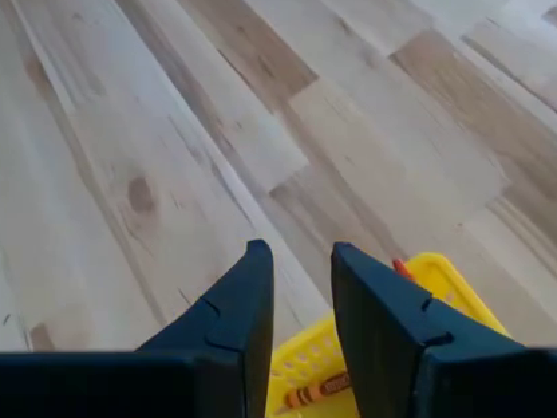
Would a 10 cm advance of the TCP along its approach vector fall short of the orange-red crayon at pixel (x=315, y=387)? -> No
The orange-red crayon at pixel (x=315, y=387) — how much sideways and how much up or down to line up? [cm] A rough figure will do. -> Right by 1 cm / down by 12 cm
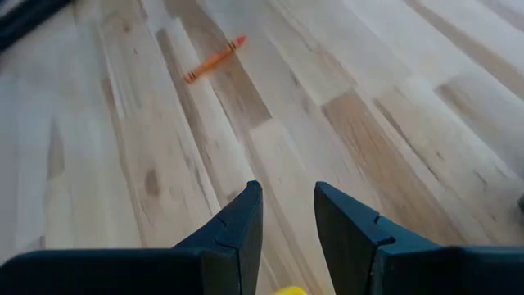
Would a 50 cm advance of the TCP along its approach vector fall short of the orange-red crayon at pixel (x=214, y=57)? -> No
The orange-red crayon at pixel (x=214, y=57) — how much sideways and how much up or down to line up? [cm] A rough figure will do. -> Left by 8 cm / up by 4 cm
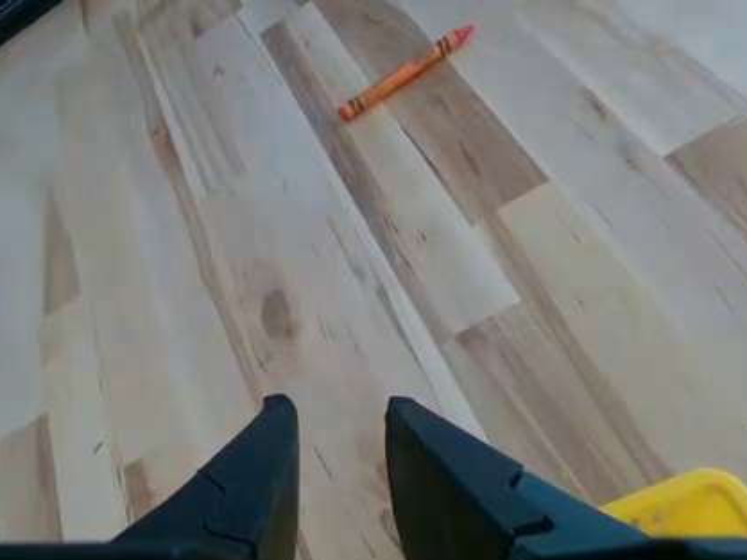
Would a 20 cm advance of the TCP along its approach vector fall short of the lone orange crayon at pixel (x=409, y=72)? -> Yes
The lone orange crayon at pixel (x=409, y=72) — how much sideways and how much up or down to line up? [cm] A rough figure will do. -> Right by 6 cm / up by 7 cm
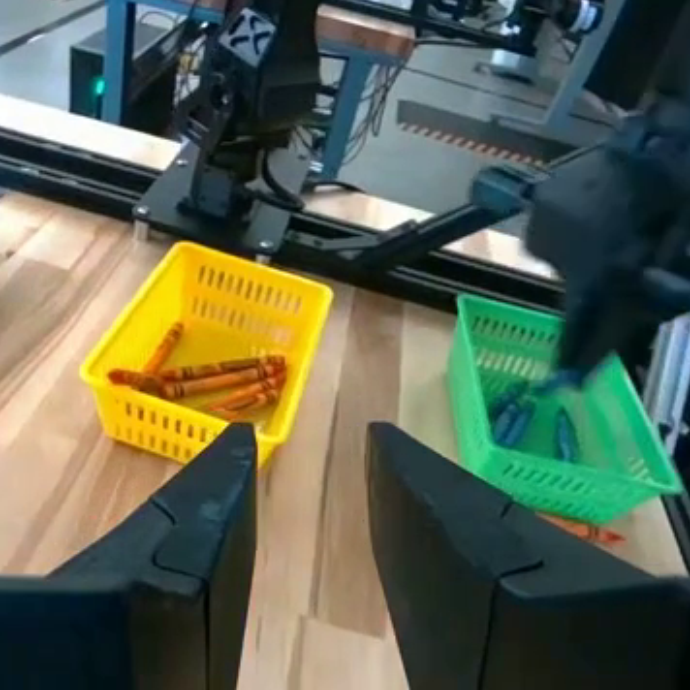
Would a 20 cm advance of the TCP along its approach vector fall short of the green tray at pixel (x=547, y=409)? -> Yes
